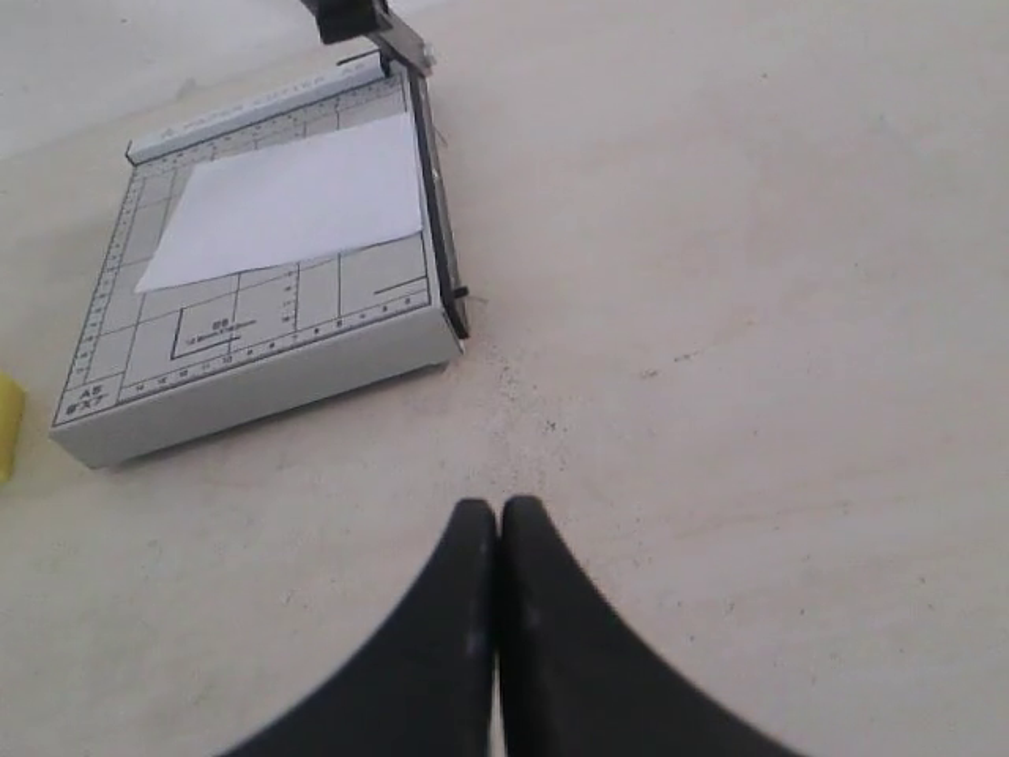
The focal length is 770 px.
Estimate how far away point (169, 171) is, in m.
0.44
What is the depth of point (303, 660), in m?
0.27
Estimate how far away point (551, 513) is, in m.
0.28
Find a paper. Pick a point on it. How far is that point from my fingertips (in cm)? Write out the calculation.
Where the fingertips would meet: pixel (498, 550), depth ≈ 12.0 cm
Paper: pixel (335, 193), depth ≈ 38.1 cm
Forward = object depth − fingertip depth = 38.1 − 12.0 = 26.1 cm
Right of the fingertips ≈ -8.1 cm
Down from the fingertips ≈ -10.6 cm
Straight-line distance = √(forward² + right² + down²) = √(26.1² + (-8.1)² + (-10.6)²) = 29.3 cm
